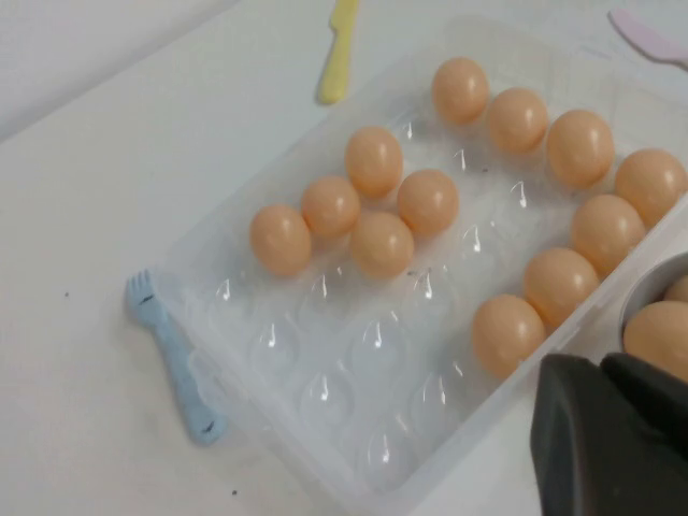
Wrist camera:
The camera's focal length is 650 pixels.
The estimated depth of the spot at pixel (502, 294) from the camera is 43 centimeters.
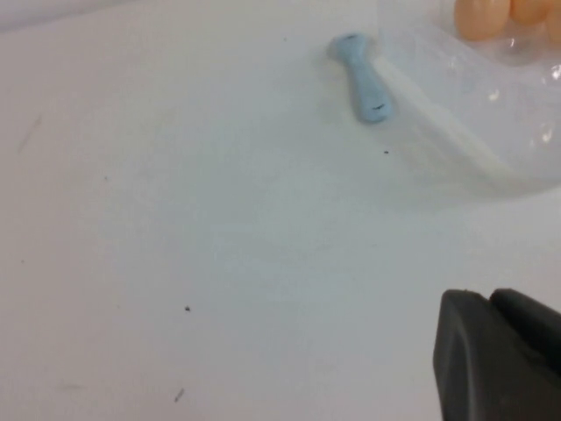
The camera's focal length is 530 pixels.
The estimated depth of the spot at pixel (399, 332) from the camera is 26 centimeters.
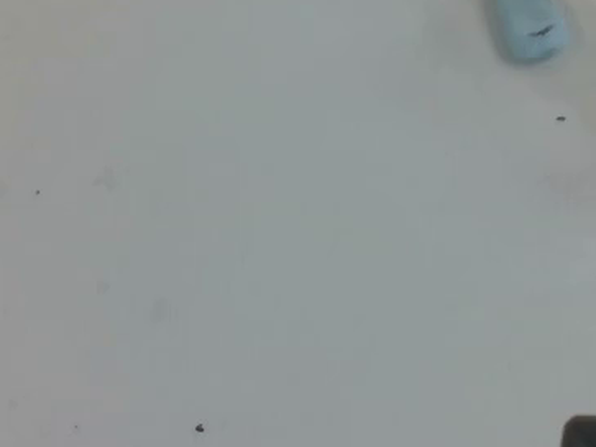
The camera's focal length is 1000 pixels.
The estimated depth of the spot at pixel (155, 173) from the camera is 41 centimeters.
